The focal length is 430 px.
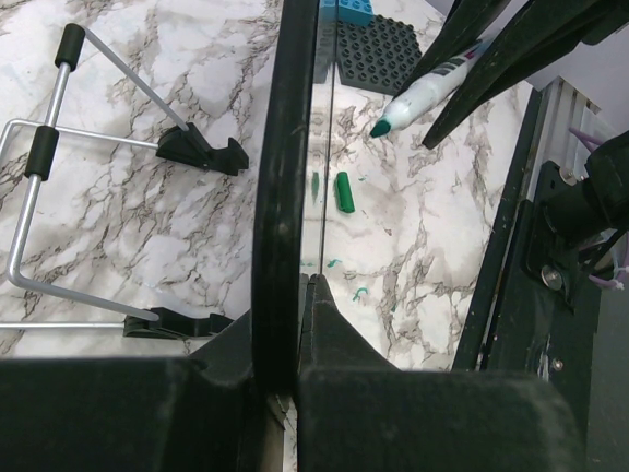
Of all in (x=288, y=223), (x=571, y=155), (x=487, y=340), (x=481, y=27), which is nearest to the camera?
(x=288, y=223)

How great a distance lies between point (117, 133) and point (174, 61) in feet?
0.320

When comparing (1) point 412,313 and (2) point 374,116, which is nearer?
(1) point 412,313

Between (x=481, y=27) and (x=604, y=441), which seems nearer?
(x=481, y=27)

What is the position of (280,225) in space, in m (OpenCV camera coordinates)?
(-0.005, -0.002, 0.067)

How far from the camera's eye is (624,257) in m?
0.563

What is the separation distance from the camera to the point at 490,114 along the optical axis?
22.93 inches

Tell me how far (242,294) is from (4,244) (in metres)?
0.165

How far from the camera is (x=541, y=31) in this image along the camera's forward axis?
5.22 inches

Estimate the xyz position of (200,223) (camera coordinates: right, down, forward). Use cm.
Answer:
(-9.2, -1.0, 34.6)

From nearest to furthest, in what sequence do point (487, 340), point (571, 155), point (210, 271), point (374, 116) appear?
point (210, 271) < point (487, 340) < point (374, 116) < point (571, 155)

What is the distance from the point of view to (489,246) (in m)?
0.472

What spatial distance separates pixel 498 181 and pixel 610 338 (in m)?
0.219

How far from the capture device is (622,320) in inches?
19.91

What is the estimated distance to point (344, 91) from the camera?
48.2 cm

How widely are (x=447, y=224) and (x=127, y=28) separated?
0.371 metres

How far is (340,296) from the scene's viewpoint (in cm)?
37.0

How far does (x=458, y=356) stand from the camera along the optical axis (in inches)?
15.59

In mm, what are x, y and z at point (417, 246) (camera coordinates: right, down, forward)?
(104, 10, 429)

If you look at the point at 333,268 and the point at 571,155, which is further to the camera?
the point at 571,155

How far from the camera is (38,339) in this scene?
0.883ft

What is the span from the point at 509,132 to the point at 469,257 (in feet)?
0.766

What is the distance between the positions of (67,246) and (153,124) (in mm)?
128
